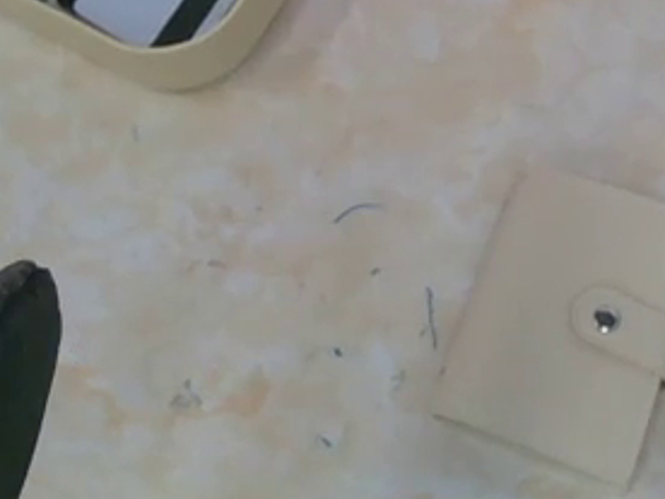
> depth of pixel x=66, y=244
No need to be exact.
45 centimeters.
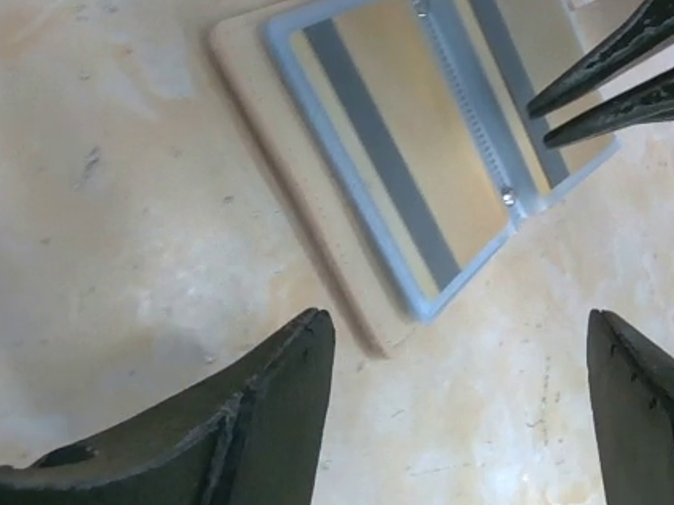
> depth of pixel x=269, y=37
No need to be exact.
19 centimeters.
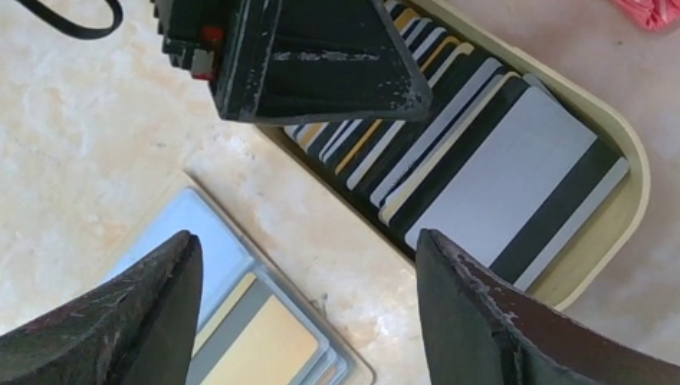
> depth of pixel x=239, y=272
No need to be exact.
32 centimeters.
